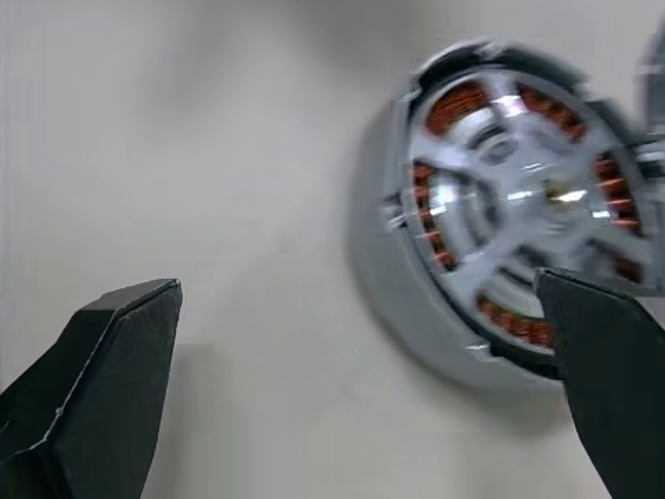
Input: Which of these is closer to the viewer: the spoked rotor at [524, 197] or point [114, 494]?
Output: Point [114, 494].
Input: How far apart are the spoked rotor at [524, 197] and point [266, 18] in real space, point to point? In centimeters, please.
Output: 9.0cm.
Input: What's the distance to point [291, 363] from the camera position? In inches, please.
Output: 5.0in.
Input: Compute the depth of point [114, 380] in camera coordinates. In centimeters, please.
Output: 7.0cm.
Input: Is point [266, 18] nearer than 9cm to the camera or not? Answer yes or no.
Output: No.
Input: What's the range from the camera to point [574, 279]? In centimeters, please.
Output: 9.6cm.
